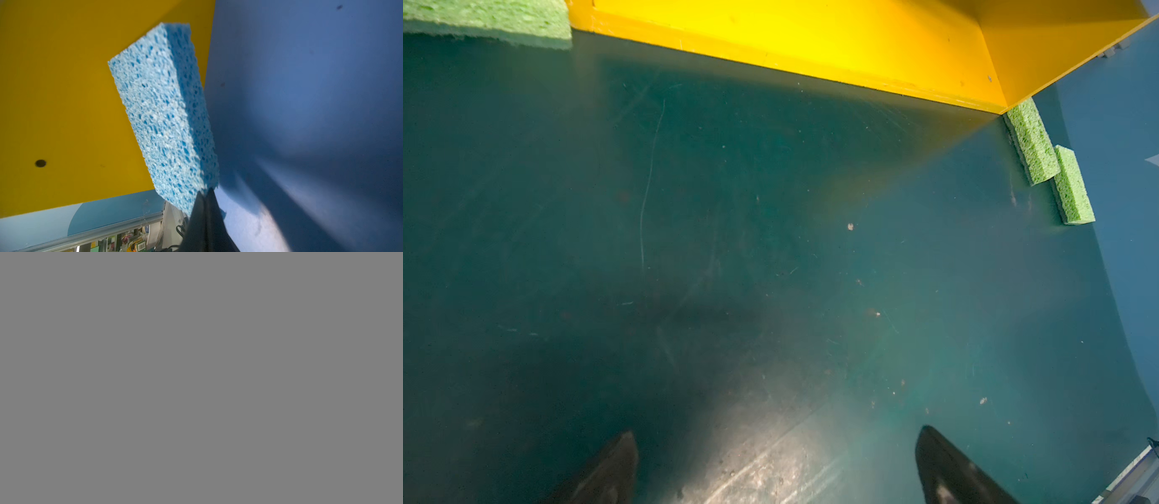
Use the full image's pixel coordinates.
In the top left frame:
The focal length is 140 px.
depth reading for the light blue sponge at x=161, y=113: 90 mm
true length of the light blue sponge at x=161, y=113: 117 mm
